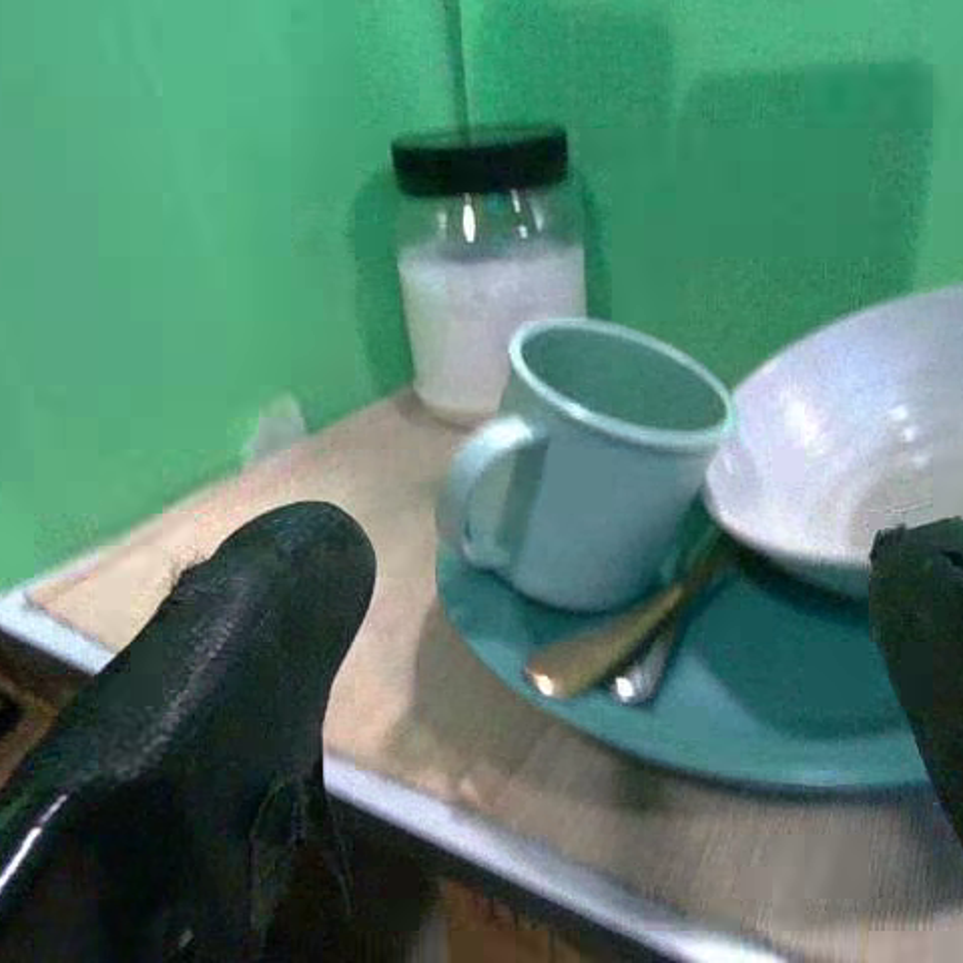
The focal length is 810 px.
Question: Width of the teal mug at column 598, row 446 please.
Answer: ~66 mm

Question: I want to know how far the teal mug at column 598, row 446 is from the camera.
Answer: ~232 mm

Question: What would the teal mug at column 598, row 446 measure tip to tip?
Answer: ~100 mm

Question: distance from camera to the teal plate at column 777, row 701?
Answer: ~237 mm

